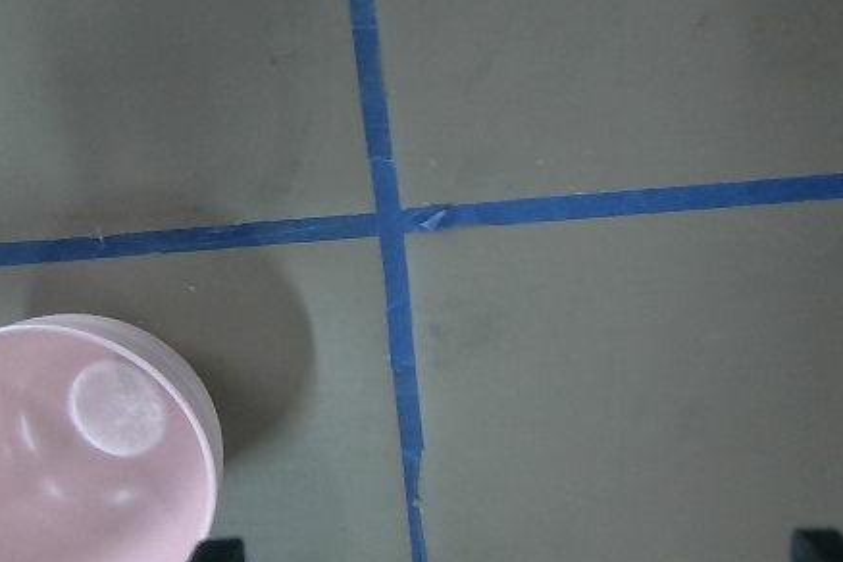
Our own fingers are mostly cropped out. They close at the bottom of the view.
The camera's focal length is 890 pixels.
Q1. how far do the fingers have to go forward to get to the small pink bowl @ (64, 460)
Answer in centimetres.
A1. The small pink bowl @ (64, 460): 22.7 cm.

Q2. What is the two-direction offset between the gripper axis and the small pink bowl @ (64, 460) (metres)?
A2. Move the gripper 0.183 m to the left and 0.067 m down.

